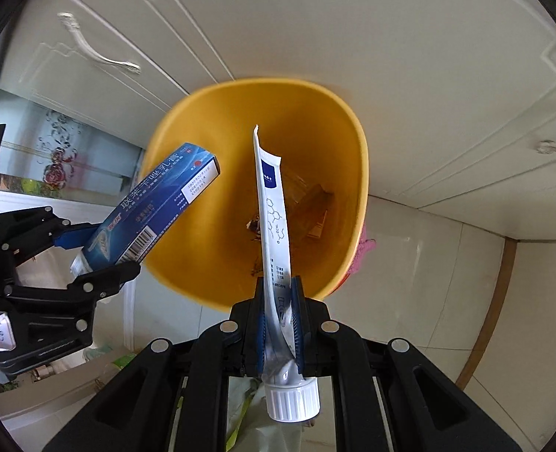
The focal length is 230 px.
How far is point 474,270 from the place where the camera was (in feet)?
1.718

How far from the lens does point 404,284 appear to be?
58.1 cm

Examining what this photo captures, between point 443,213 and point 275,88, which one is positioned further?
point 443,213

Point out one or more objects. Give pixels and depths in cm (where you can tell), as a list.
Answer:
- flattened white tube [272, 204]: 12.6 cm
- box [159, 200]: 15.2 cm
- bin [341, 130]: 19.3 cm
- pink rag [357, 257]

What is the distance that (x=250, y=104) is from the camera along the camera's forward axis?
225 mm

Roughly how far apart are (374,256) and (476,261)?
1.242 feet

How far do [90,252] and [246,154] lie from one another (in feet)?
0.878

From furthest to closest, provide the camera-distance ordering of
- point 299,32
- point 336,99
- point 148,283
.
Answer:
point 148,283, point 336,99, point 299,32

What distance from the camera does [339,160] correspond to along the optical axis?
251mm

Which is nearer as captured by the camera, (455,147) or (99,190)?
(455,147)

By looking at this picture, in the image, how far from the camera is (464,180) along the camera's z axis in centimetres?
25.0

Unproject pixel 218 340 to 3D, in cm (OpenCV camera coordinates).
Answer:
(-1.9, 3.6, 6.4)

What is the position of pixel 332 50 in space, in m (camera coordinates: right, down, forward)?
(0.039, -0.127, 0.125)

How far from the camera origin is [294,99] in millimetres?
200

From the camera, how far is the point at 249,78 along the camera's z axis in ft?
0.626

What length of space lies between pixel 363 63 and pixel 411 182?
0.970 feet

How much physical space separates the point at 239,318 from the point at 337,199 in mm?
268

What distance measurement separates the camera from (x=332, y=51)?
0.127m
